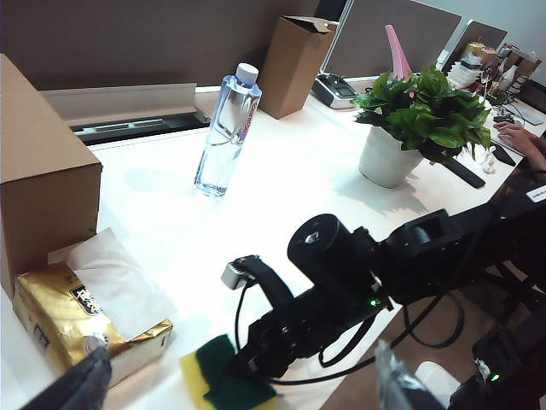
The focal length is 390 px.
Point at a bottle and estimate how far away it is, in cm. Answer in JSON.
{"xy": [227, 130], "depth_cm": 61.5}
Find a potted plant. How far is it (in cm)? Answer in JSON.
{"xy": [410, 120], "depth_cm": 80.4}
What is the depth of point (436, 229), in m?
0.377
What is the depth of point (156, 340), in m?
0.409
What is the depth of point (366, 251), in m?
0.367
